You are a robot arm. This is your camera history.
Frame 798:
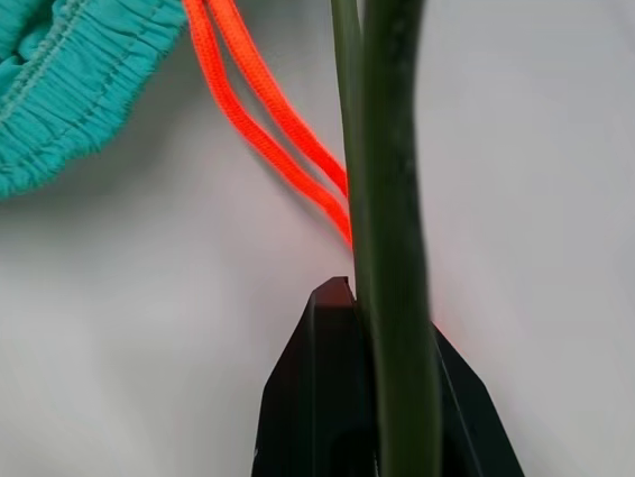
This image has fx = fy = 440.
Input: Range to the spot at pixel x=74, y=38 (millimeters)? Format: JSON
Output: {"estimate_mm": 84}
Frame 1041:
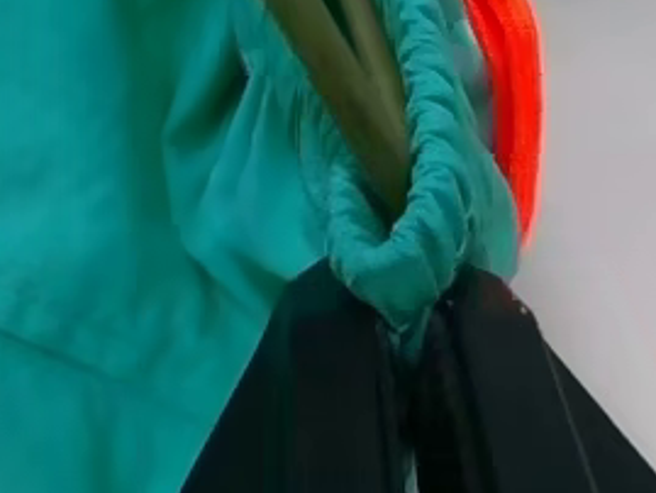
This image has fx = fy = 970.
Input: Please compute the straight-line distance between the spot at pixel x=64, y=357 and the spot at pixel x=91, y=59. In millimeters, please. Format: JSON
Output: {"estimate_mm": 52}
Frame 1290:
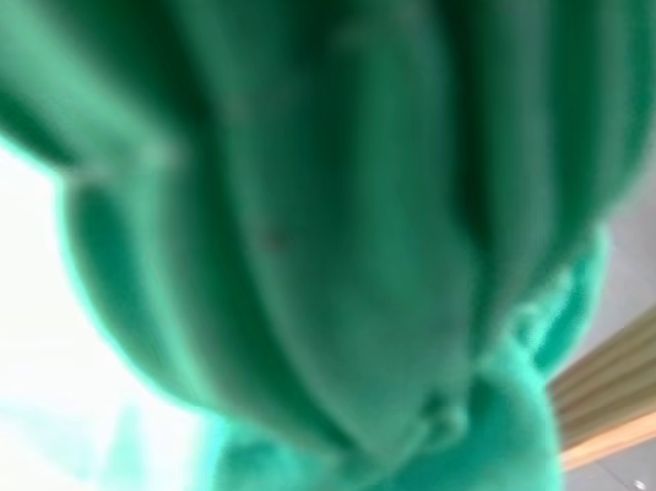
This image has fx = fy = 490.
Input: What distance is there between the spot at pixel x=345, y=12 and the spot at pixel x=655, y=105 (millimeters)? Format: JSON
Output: {"estimate_mm": 44}
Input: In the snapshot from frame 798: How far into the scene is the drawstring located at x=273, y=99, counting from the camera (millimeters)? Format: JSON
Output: {"estimate_mm": 99}
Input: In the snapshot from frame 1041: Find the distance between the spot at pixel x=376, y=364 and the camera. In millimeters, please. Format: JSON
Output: {"estimate_mm": 75}
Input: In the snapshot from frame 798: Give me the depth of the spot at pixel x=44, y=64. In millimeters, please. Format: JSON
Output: {"estimate_mm": 82}
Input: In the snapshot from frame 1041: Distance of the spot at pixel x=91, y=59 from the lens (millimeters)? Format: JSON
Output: {"estimate_mm": 166}
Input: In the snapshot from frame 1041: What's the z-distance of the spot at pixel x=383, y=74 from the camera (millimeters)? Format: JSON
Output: {"estimate_mm": 88}
